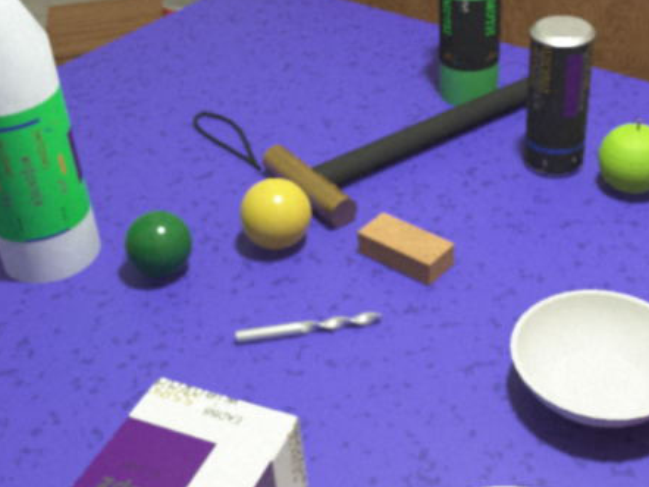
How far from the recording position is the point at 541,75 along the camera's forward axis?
0.776m

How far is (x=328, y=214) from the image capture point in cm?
78.7

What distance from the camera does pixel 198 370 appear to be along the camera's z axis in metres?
0.678

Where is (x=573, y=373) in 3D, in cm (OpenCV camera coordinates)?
(16.7, 8.7, 64.0)

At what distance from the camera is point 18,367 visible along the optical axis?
696 millimetres

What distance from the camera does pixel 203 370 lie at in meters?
0.678

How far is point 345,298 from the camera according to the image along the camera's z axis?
726 mm

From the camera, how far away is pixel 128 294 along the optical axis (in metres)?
0.750

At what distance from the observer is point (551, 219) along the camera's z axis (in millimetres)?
783

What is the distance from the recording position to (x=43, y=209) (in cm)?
73.1
